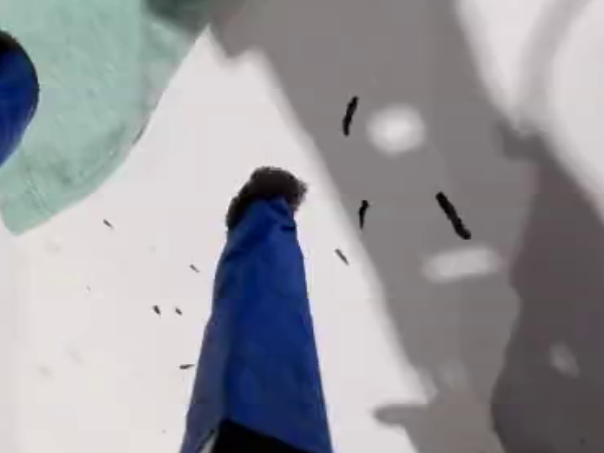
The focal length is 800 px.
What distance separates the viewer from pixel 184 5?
0.662ft

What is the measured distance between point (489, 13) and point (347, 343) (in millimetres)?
108

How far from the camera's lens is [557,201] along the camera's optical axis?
7.74 inches

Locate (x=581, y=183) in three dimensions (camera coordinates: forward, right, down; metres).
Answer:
(0.192, 0.064, -0.010)

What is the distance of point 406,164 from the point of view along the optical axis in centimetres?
20.5

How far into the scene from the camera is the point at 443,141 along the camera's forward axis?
0.649 ft

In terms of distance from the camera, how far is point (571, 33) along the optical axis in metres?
0.176

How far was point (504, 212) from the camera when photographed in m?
0.203

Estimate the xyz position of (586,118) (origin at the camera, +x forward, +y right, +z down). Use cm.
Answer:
(18.5, 6.2, -2.3)

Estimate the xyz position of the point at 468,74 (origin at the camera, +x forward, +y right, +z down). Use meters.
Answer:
(0.187, 0.037, -0.034)

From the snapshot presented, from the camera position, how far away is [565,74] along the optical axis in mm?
181

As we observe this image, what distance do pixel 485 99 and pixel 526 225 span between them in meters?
0.035

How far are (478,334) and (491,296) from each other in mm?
14

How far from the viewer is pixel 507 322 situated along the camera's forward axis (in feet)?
0.727

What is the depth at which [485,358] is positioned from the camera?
0.230m
